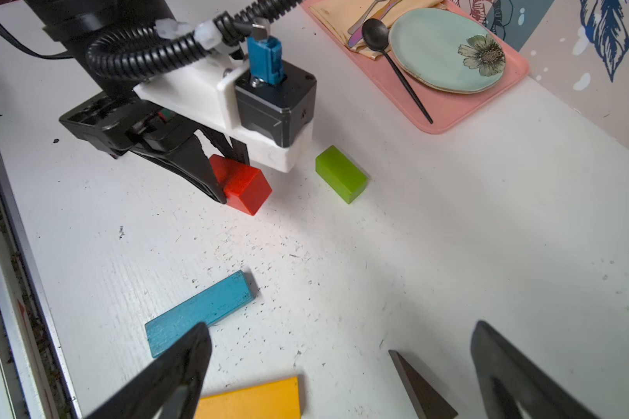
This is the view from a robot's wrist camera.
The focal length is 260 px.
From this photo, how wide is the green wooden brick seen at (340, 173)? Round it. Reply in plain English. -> 4 centimeters, roughly.
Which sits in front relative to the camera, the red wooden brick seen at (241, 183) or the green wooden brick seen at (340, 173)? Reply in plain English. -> The red wooden brick is nearer.
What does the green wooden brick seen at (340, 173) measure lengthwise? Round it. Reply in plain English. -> My estimate is 7 centimeters.
